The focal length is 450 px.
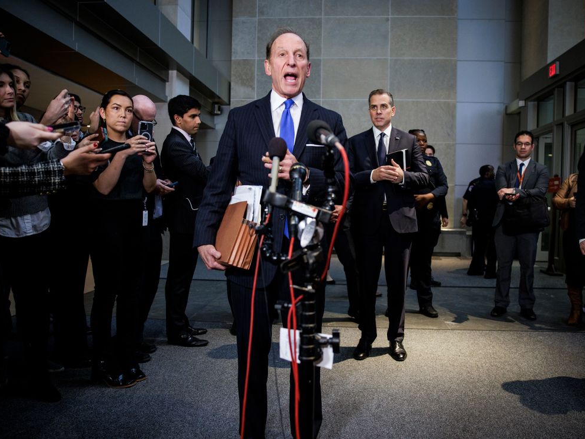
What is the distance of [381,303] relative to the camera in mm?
4825

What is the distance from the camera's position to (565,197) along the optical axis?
13.6 feet

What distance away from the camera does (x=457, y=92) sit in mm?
9122

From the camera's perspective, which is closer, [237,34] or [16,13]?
[16,13]

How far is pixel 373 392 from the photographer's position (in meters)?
2.50

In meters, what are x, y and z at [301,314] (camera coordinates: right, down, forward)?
(0.03, 0.28, 1.30)

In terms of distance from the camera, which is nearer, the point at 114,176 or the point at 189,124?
the point at 114,176

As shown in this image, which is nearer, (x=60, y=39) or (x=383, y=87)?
(x=60, y=39)

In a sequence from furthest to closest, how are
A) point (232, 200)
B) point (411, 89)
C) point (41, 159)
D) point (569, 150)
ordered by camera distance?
point (411, 89), point (569, 150), point (41, 159), point (232, 200)

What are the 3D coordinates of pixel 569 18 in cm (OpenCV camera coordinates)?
(480, -347, 763)

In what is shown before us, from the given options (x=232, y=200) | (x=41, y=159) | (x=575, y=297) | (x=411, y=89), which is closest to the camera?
(x=232, y=200)

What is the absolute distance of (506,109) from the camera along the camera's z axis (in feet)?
29.6

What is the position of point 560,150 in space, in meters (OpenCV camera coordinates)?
(4.38, -1.13, 7.18)

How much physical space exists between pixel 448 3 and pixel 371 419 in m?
9.00

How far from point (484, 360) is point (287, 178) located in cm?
232

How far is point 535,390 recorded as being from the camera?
8.27 feet

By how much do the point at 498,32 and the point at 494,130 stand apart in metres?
1.97

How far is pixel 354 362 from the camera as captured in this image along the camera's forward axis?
2.99 m

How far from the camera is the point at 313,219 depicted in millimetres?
1273

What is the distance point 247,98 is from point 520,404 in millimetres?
8049

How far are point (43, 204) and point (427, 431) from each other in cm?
236

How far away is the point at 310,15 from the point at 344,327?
7.31 metres

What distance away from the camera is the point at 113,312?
428 centimetres
